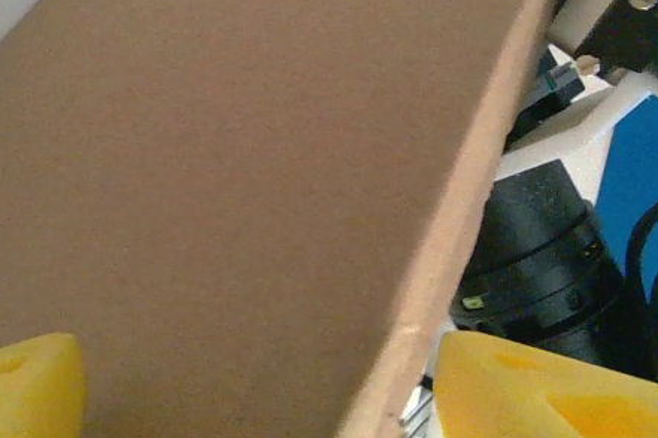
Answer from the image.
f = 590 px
How should the TCP move, along its own three axes, to reach the cardboard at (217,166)?
-> left 0.3 inches, then up 0.6 inches, then forward 1.6 inches
